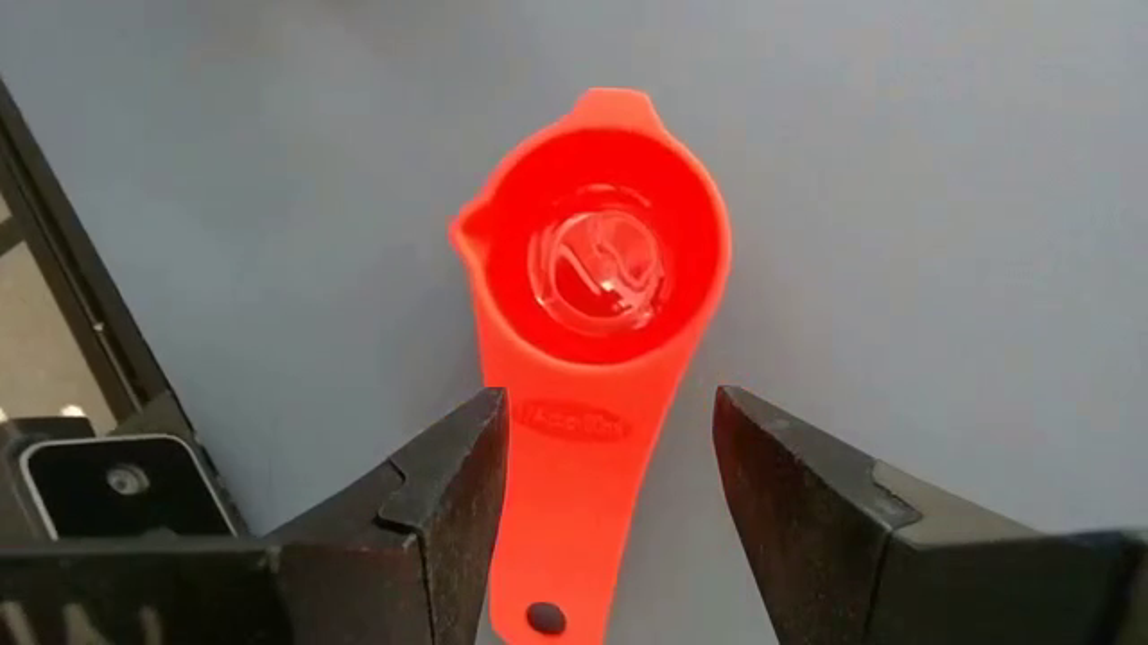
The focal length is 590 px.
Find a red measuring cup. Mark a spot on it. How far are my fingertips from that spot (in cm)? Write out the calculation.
Where the fingertips would meet: at (628, 424), depth ≈ 10.9 cm
Red measuring cup: at (592, 230), depth ≈ 14.0 cm
Forward = object depth - fingertip depth = 14.0 - 10.9 = 3.1 cm
Right of the fingertips ≈ -0.6 cm
Down from the fingertips ≈ -4.1 cm
Distance = √(forward² + right² + down²) = √(3.1² + (-0.6)² + (-4.1)²) = 5.2 cm
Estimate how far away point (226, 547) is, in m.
0.035
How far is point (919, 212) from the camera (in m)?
0.156
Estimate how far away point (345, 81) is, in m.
0.192
